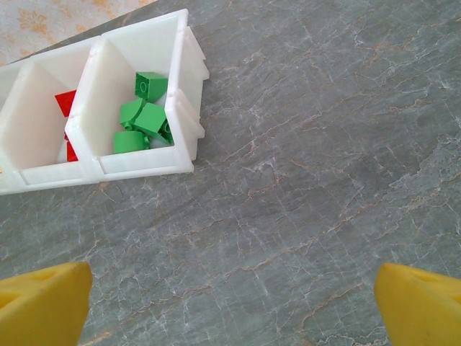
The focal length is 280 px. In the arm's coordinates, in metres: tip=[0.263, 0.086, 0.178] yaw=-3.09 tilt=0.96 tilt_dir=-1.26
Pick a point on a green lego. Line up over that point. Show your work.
Green lego: pixel (130, 109)
Spot straight below the gripper: (302, 295)
Error right in the picture ≈ -0.177 m
Error up in the picture ≈ 0.207 m
Picture right, in the arm's axes = (cos(yaw), sin(yaw)) = (cos(-3.09), sin(-3.09)) = (-0.999, -0.052)
Picture up, in the arm's axes = (-sin(yaw), cos(yaw)) = (0.052, -0.999)
Move = error right * picture right + error up * picture up = -0.177 * (-0.999, -0.052) + 0.207 * (0.052, -0.999) = (0.188, -0.198) m
New position = tip + move = (0.263, 0.086) + (0.188, -0.198) = (0.451, -0.112) m
Distance to move = sqrt(0.188^2 + (-0.198)^2) = 0.273 m
Already lined up (within 0.02 m)? 0.273 >= 0.02, so no
